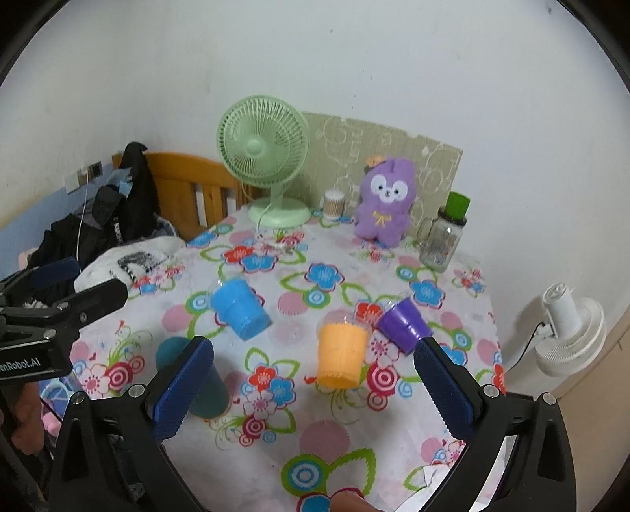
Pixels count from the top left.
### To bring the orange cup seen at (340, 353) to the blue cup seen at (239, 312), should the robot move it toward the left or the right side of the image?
Left.

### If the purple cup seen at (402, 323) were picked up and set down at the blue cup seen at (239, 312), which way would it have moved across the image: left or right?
Left.

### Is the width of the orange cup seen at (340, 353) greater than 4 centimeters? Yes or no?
Yes.

